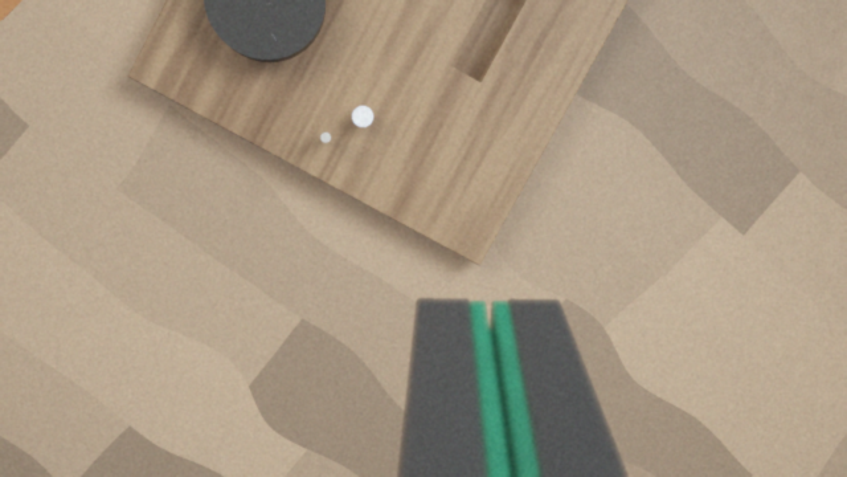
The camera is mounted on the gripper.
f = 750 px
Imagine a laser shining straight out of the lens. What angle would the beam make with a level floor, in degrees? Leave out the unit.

79

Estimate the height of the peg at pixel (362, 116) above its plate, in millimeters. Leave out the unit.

9

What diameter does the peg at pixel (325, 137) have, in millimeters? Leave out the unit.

4

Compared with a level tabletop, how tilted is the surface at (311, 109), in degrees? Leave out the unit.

0

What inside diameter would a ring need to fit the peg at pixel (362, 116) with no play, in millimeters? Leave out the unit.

9

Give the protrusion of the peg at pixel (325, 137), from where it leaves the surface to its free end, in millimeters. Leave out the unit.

19

